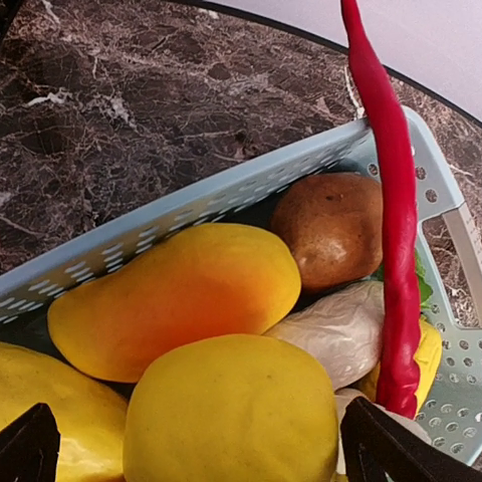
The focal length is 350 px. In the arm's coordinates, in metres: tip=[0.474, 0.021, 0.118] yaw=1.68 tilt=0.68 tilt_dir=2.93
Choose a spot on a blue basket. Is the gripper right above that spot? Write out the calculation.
Blue basket: pixel (182, 206)
Where the gripper would land: (201, 424)
Error right in the picture ~ -0.002 m
Error up in the picture ~ 0.071 m
Picture right, in the arm's axes = (cos(yaw), sin(yaw)) = (cos(1.68), sin(1.68)) = (-0.109, 0.994)
Picture up, in the arm's axes = (-sin(yaw), cos(yaw)) = (-0.994, -0.109)
Move = error right * picture right + error up * picture up = -0.002 * (-0.109, 0.994) + 0.071 * (-0.994, -0.109) = (-0.070, -0.010) m
Target = tip + move = (0.474, 0.021) + (-0.070, -0.010) = (0.404, 0.011) m
Distance to move = sqrt((-0.070)**2 + (-0.010)**2) = 0.071 m
Lined up (within 0.02 m)? 0.071 >= 0.02, so no
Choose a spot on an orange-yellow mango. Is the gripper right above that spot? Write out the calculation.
Orange-yellow mango: pixel (177, 296)
Where the gripper would land: (201, 424)
Error right in the picture ~ -0.001 m
Error up in the picture ~ 0.041 m
Picture right, in the arm's axes = (cos(yaw), sin(yaw)) = (cos(1.68), sin(1.68)) = (-0.109, 0.994)
Picture up, in the arm's axes = (-sin(yaw), cos(yaw)) = (-0.994, -0.109)
Move = error right * picture right + error up * picture up = -0.001 * (-0.109, 0.994) + 0.041 * (-0.994, -0.109) = (-0.041, -0.005) m
Target = tip + move = (0.474, 0.021) + (-0.041, -0.005) = (0.433, 0.016) m
Distance to move = sqrt((-0.041)**2 + (-0.005)**2) = 0.041 m
Lined up (within 0.02 m)? 0.041 >= 0.02, so no
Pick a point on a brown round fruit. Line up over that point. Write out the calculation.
Brown round fruit: pixel (332, 226)
Where the gripper would land: (201, 424)
Error right in the picture ~ 0.081 m
Error up in the picture ~ 0.076 m
Picture right, in the arm's axes = (cos(yaw), sin(yaw)) = (cos(1.68), sin(1.68)) = (-0.109, 0.994)
Picture up, in the arm's axes = (-sin(yaw), cos(yaw)) = (-0.994, -0.109)
Move = error right * picture right + error up * picture up = 0.081 * (-0.109, 0.994) + 0.076 * (-0.994, -0.109) = (-0.084, 0.072) m
Target = tip + move = (0.474, 0.021) + (-0.084, 0.072) = (0.390, 0.093) m
Distance to move = sqrt((-0.084)**2 + 0.072**2) = 0.111 m
Already lined up (within 0.02 m)? 0.111 >= 0.02, so no
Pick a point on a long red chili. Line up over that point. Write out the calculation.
Long red chili: pixel (388, 201)
Where the gripper would land: (201, 424)
Error right in the picture ~ 0.087 m
Error up in the picture ~ 0.078 m
Picture right, in the arm's axes = (cos(yaw), sin(yaw)) = (cos(1.68), sin(1.68)) = (-0.109, 0.994)
Picture up, in the arm's axes = (-sin(yaw), cos(yaw)) = (-0.994, -0.109)
Move = error right * picture right + error up * picture up = 0.087 * (-0.109, 0.994) + 0.078 * (-0.994, -0.109) = (-0.087, 0.078) m
Target = tip + move = (0.474, 0.021) + (-0.087, 0.078) = (0.387, 0.099) m
Distance to move = sqrt((-0.087)**2 + 0.078**2) = 0.117 m
Already lined up (within 0.02 m)? 0.117 >= 0.02, so no
